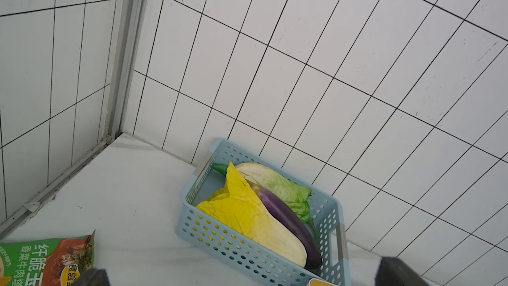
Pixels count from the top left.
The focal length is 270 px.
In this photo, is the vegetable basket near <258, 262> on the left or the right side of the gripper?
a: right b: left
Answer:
a
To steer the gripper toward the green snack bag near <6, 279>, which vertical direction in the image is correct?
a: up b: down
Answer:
b
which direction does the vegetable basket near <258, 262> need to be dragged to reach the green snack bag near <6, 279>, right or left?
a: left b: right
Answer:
a
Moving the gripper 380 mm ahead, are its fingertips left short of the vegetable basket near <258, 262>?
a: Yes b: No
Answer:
b
